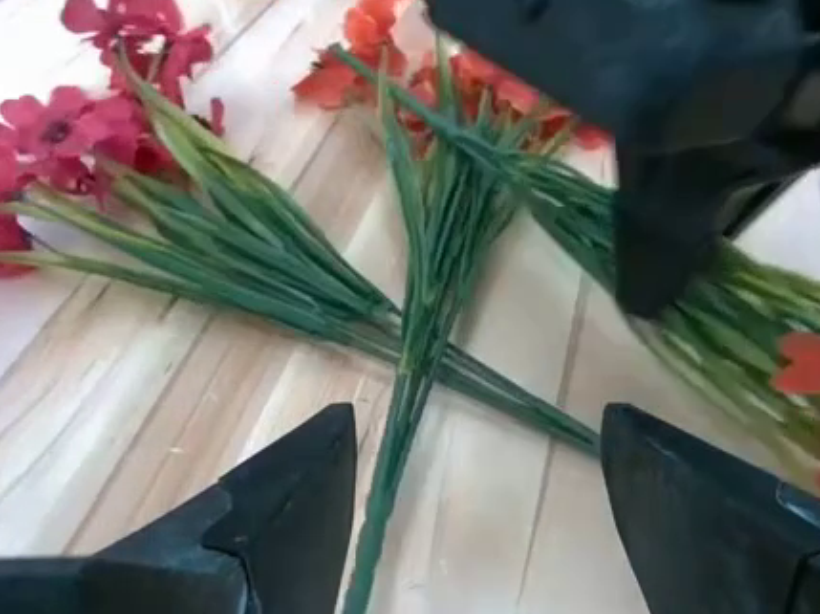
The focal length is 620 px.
Question: How much approach distance remains between the fingertips and the red sprig @ (56, 140)?
[A] 12.5 cm
[B] 26.0 cm
Answer: [A]

Question: Say whether the red sprig @ (56, 140) is left of the gripper.
[A] No
[B] Yes
Answer: [B]

Question: Given the wrist camera frame, should the end effector be moved up or down to point directly at the red sprig @ (56, 140)?
[A] up
[B] down
Answer: [A]

